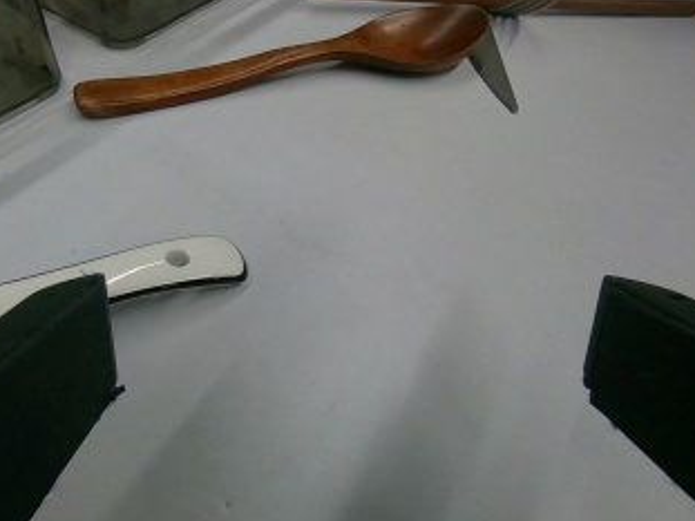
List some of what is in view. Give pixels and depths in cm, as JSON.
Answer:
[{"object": "white ceramic spoon", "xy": [157, 264], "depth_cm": 12.5}, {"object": "wooden spoon", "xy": [280, 59], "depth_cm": 19.5}]

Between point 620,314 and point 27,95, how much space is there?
0.627 ft

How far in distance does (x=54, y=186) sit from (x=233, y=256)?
2.57 inches

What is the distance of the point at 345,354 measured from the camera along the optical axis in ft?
0.44

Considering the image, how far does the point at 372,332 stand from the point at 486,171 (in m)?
0.09

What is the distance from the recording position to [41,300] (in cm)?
6.9

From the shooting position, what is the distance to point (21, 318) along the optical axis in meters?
0.07

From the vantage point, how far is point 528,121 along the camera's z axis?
21.8 centimetres

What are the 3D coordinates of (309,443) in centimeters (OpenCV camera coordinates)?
(-0.9, 4.5, 11.8)

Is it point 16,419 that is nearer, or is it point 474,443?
point 16,419

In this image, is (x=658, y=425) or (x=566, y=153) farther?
(x=566, y=153)

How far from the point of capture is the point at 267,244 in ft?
0.49

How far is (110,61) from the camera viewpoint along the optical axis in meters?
0.19

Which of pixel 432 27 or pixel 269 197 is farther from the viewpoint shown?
pixel 432 27

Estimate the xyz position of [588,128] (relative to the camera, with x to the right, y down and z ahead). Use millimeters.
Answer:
(106, -58, 223)

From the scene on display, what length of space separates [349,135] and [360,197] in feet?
0.11

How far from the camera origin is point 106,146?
162mm

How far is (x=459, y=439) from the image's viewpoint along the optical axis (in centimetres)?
12.7
